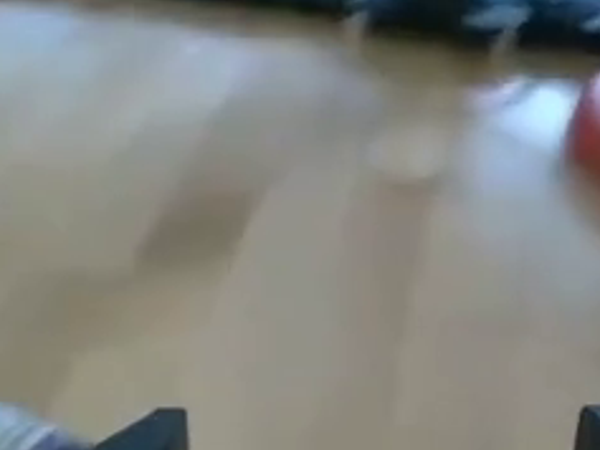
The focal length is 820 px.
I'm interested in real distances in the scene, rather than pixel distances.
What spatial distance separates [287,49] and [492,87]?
0.488ft

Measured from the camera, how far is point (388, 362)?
369mm

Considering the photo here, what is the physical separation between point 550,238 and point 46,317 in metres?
0.27

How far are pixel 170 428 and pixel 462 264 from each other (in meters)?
0.35

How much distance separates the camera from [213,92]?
55.4cm

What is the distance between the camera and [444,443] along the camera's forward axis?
335 mm

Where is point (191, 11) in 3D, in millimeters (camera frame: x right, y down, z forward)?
(-85, -165, 653)

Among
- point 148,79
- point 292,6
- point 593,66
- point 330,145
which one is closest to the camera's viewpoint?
point 330,145

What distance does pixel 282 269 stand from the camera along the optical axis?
0.42 meters

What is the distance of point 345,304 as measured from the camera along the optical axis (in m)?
0.40

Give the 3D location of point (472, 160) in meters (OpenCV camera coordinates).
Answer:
(0.104, -0.038, 0.504)

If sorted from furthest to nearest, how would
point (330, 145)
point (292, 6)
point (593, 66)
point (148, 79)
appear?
1. point (292, 6)
2. point (593, 66)
3. point (148, 79)
4. point (330, 145)

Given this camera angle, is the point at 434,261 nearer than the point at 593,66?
Yes

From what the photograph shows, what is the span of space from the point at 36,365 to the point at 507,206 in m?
0.27

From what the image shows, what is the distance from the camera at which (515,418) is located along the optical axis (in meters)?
0.35

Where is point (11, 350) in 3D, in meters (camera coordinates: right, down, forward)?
(-0.130, 0.056, 0.363)

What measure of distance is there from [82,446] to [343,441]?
0.11 m

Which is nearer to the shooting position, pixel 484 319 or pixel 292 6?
pixel 484 319

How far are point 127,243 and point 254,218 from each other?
7.0 centimetres

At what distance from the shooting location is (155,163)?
0.49 m

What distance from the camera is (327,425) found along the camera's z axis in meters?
0.34

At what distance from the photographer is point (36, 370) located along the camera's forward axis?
1.162 ft

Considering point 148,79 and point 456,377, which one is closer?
point 456,377
